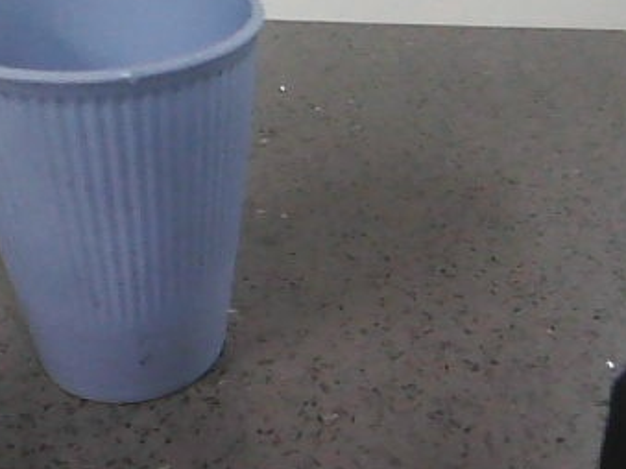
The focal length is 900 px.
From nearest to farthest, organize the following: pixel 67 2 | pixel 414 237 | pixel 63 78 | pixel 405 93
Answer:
1. pixel 63 78
2. pixel 67 2
3. pixel 414 237
4. pixel 405 93

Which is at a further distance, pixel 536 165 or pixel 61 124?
pixel 536 165

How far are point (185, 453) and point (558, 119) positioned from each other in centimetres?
25.5

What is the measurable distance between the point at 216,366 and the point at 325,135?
15.8 cm

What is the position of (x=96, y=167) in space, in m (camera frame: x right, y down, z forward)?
(-0.050, -0.015, 0.207)

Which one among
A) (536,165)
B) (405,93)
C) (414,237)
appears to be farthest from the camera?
(405,93)

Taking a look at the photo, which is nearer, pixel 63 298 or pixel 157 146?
pixel 157 146

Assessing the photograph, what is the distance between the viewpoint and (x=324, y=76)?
1.497 ft

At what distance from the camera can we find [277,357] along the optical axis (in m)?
0.28

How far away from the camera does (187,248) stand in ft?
0.76

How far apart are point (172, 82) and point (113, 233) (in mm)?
43

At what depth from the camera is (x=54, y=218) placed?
0.711 feet

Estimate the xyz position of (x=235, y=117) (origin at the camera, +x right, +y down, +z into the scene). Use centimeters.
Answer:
(-1.9, -2.9, 22.2)

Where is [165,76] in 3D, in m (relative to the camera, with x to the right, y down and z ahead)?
(-0.033, -0.035, 0.197)

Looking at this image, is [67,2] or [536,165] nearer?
[67,2]

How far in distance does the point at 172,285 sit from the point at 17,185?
0.05 m

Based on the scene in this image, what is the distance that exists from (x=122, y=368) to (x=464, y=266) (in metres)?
0.13

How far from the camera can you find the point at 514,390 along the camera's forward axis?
271 mm

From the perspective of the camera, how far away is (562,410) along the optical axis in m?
0.26

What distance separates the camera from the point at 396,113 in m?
0.42

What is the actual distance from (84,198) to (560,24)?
0.39 meters

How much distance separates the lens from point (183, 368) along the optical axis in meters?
0.26

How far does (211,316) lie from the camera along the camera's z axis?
0.26m
